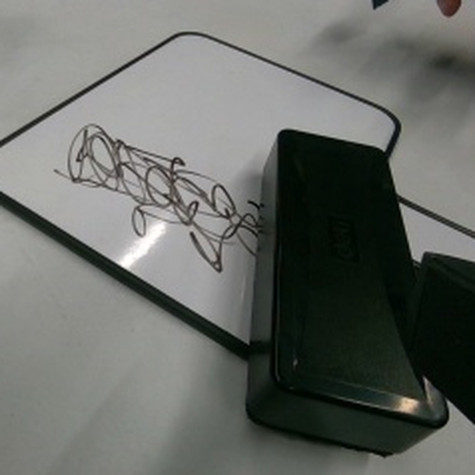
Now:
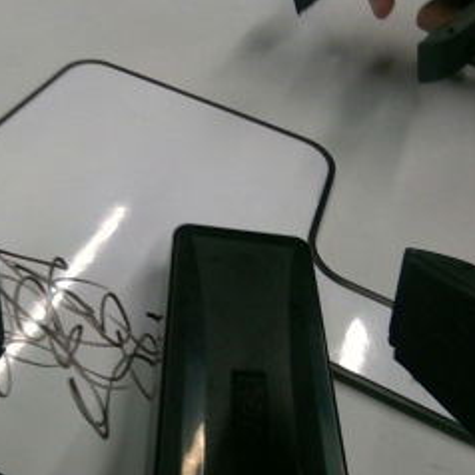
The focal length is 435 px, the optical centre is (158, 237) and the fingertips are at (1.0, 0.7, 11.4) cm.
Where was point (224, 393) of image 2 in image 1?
[322, 229]
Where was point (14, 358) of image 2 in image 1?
[147, 214]
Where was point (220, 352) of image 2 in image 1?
[319, 204]
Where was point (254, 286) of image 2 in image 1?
[343, 171]
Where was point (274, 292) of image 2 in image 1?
[358, 176]
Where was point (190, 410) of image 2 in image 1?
[296, 236]
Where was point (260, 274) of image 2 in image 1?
[347, 164]
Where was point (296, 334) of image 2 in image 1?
[376, 202]
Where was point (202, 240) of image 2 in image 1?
[301, 139]
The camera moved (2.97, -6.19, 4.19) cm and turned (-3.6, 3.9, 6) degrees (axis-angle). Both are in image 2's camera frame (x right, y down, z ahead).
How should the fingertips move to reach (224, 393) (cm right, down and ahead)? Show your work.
Match in image 1: (322, 229)
Lens distortion: small
Without the rotation = (322, 229) rotated by (3.6, -3.9, -6) degrees = (287, 187)
Disparity in y = 187 - 393 = -206 px
Pixels from centre = 187 - 237 = -50 px
Depth = (focal length * move down - pixels from centre * move ahead) / disparity = (435 * (-6.19) - (-50) * 4.19) / (-206) = (-2692.65 - (-209.5)) / (-206) = -2483.15 / (-206) = 12.1 cm
Right of the camera = (x - centre x) * depth / focal length = (224 - 158) * 12.1 / 435 = 1.8 cm
Down from the camera = (y - centre y) * depth / focal length = (393 - 237) * 12.1 / 435 = 4.3 cm
From the fingertips = (right, down, depth) - fingertips = (1.8, 4.3, 12.1) - (1.0, 0.7, 11.4) = (0.8, 3.6, 0.7) cm
If I closed now, would that point be between the fingertips? no
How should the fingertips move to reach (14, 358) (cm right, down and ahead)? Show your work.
Match in image 1: (147, 214)
Lens distortion: small
Without the rotation = (147, 214) rotated by (3.6, -3.9, -6) degrees = (113, 189)
Disparity in y = 189 - 358 = -169 px
Pixels from centre = 189 - 237 = -48 px
Depth = (focal length * move down - pixels from centre * move ahead) / disparity = (435 * (-6.19) - (-48) * 4.19) / (-169) = (-2692.65 - (-201.12)) / (-169) = -2491.53 / (-169) = 14.7 cm
Right of the camera = (x - centre x) * depth / focal length = (14 - 158) * 14.7 / 435 = -4.9 cm
Down from the camera = (y - centre y) * depth / focal length = (358 - 237) * 14.7 / 435 = 4.1 cm
From the fingertips = (right, down, depth) - fingertips = (-4.9, 4.1, 14.7) - (1.0, 0.7, 11.4) = (-5.9, 3.4, 3.3) cm
If I closed now, would that point be between the fingertips? no
